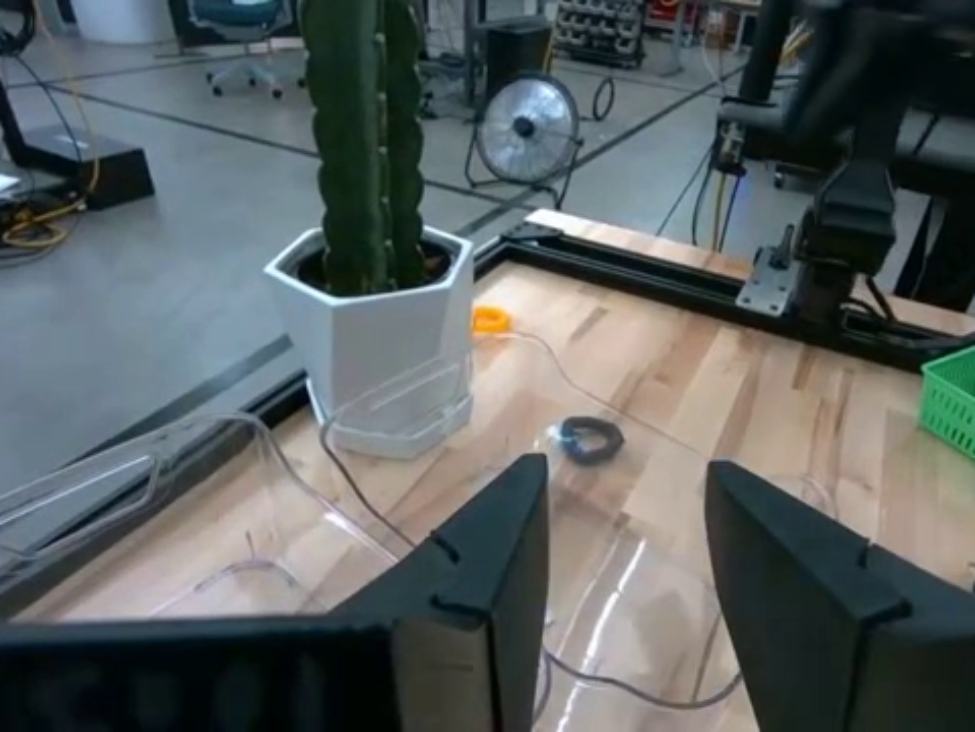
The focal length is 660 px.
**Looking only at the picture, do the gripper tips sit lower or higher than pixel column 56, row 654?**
higher

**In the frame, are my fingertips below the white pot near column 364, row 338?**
yes

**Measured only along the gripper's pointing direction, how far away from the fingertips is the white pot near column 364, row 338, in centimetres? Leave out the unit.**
31.5

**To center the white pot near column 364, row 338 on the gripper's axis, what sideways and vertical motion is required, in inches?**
left 5.9; down 2.8

